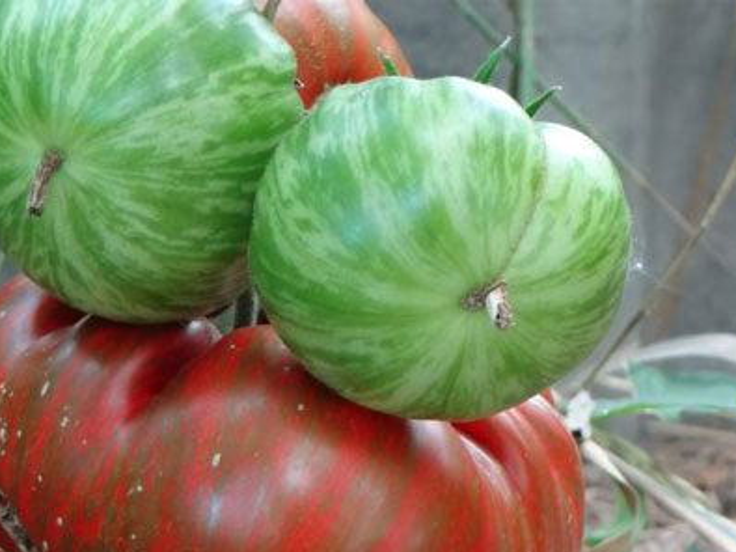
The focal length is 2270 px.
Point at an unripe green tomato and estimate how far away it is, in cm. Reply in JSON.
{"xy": [436, 247], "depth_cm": 35.6}
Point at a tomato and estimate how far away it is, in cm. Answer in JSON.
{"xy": [256, 521], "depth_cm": 38.8}
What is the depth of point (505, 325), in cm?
35.1
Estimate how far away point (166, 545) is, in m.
0.39
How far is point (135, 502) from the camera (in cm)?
39.5
